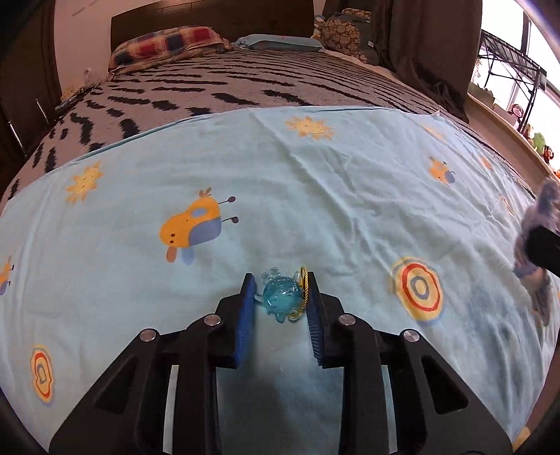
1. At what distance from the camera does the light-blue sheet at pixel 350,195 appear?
The distance from the camera to the light-blue sheet at pixel 350,195 is 0.169 meters.
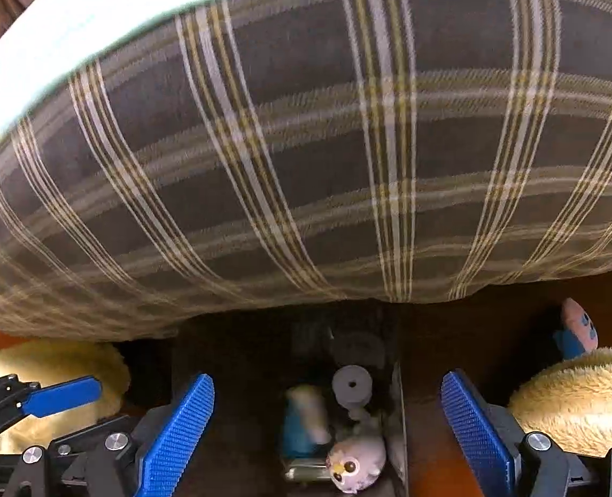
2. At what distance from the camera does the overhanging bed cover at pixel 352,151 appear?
The distance from the camera to the overhanging bed cover at pixel 352,151 is 0.085 meters.
